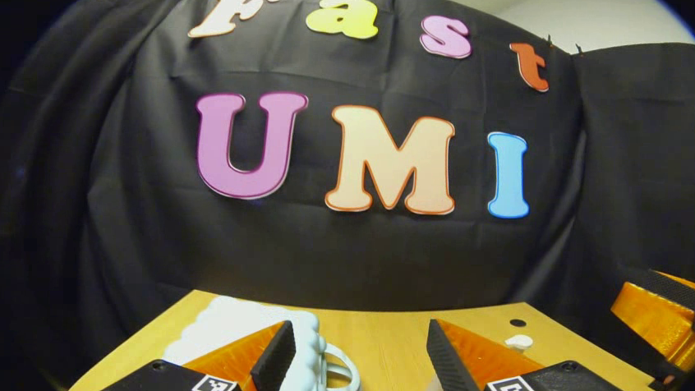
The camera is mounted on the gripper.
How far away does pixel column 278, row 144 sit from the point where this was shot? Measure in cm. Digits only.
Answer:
61.3
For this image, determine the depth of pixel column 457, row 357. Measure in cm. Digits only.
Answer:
7.8
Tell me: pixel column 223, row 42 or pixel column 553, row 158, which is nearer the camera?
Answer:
pixel column 223, row 42
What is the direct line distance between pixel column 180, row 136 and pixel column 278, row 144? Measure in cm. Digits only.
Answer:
28.9
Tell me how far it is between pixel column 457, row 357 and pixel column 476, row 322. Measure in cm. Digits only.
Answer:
70.4
